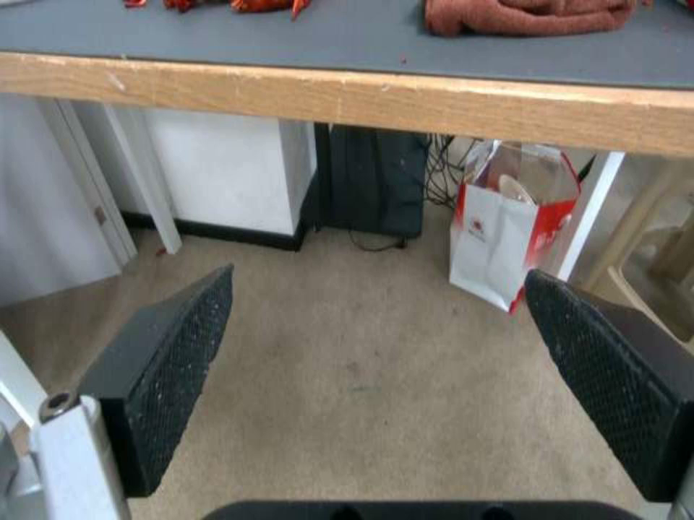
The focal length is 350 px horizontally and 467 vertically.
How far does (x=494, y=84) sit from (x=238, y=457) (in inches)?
31.41

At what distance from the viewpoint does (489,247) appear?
0.918 metres

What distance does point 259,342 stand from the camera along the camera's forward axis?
948mm

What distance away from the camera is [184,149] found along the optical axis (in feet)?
3.402

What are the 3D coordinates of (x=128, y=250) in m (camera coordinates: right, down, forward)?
(-0.716, -0.025, 1.149)

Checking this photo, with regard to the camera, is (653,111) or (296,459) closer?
(653,111)

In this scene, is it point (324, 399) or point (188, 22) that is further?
point (324, 399)

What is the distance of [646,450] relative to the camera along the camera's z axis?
0.249 feet

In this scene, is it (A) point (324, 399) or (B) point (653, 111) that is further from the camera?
(A) point (324, 399)

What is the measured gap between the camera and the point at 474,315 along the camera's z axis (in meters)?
0.945

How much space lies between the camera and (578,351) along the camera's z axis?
0.096 m

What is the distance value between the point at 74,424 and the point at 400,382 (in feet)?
2.752

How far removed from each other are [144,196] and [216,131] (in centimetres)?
29.1

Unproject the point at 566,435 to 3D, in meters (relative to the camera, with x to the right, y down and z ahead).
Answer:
(0.483, 0.288, 0.767)

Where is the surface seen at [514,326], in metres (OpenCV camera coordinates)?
(0.438, 0.130, 0.915)

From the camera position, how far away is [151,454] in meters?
0.077

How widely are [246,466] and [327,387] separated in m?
0.224

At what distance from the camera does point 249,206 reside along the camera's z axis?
1.102 meters

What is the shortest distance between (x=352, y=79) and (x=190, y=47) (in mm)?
111

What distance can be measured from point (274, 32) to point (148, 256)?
43.87 inches

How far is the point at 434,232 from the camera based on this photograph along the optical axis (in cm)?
112.5

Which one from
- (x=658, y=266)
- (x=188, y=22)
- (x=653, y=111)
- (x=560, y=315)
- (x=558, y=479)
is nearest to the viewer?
(x=560, y=315)

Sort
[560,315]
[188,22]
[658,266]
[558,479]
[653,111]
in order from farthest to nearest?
[658,266] > [558,479] > [188,22] > [653,111] > [560,315]
